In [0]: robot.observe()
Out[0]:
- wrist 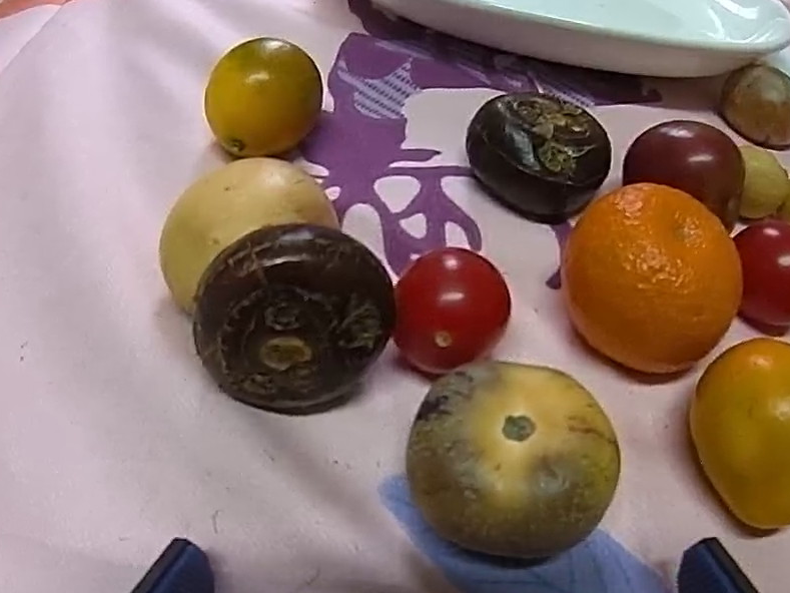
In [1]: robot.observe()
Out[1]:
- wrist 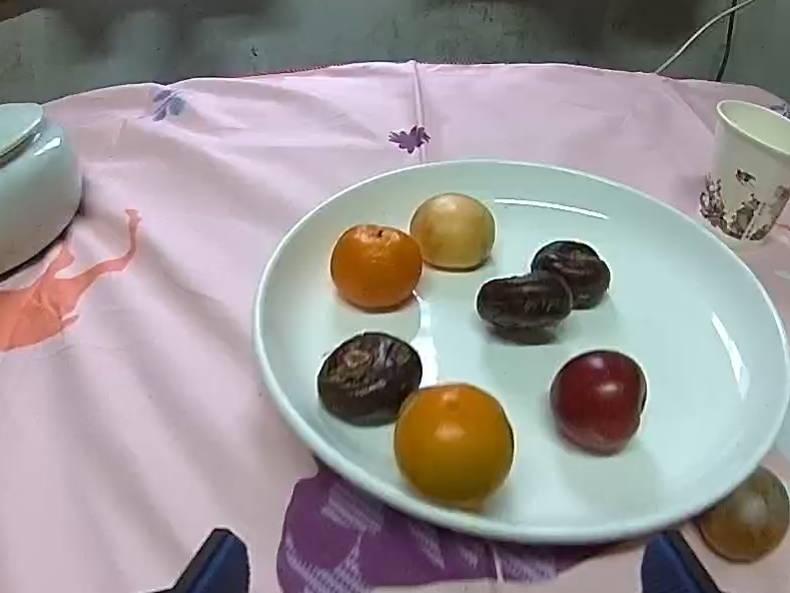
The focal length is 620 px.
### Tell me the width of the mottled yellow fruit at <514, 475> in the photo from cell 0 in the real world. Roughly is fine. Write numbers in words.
Four centimetres

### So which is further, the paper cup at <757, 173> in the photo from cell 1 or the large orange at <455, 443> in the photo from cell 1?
The paper cup

